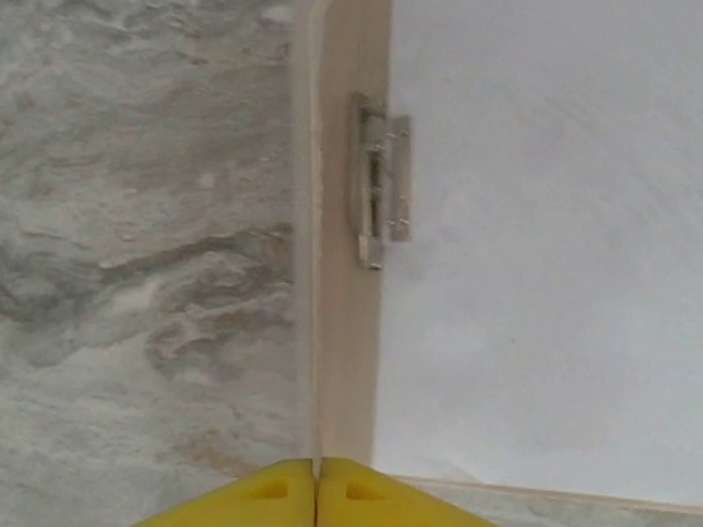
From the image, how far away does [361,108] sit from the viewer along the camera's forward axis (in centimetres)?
34.6

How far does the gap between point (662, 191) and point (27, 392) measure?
371 mm

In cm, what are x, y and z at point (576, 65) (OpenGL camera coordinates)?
(11.3, 10.0, -32.1)

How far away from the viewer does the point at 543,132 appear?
31.9cm

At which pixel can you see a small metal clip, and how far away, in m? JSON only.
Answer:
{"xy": [378, 184], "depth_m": 0.335}

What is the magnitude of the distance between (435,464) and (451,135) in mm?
166

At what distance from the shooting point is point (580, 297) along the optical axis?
298mm

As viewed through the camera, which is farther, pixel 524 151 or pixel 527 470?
pixel 524 151

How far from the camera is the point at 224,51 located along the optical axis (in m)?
0.385

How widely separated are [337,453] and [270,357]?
0.061 m

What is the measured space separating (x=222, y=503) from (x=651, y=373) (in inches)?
10.08

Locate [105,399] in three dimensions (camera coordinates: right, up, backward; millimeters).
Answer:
(-145, -80, -356)

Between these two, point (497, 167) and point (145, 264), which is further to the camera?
point (145, 264)

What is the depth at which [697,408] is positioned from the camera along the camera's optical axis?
0.904 feet

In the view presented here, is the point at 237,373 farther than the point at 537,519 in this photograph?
Yes

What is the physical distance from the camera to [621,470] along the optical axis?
0.278 meters

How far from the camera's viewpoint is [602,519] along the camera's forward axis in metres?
0.276

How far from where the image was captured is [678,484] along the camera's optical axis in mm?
271
